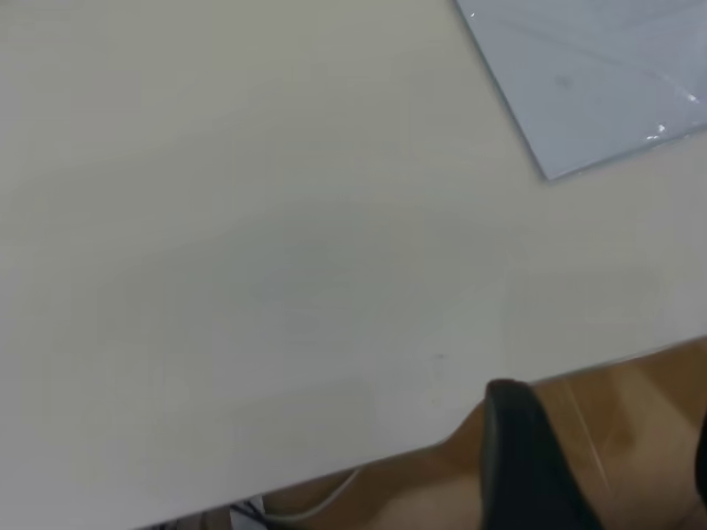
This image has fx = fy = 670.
[request] What's the distance to the bag located at (597, 78) from the camera position (cm)? No need to be exact.
[reply] ~58 cm
[request] How far is the spot at pixel (62, 313) from me, looking through this camera (cm)? No need to be exact.
[reply] ~52 cm
[request] Distance of the spot at pixel (206, 201) from the lens (cm)? No need to be exact.
[reply] ~55 cm
[request] What distance separates the spot at pixel (88, 486) from the camera (cm)? No need to be exact.
[reply] ~47 cm
[request] Guess how far the spot at pixel (45, 110) is from the lens. Use cm. No need to be exact.
[reply] ~59 cm
[request] what is distance of the spot at pixel (562, 285) to the camera
Use cm. No need to be exact.
[reply] ~50 cm
[request] depth of the spot at pixel (592, 258)
Use cm. No need to be exact.
[reply] ~51 cm
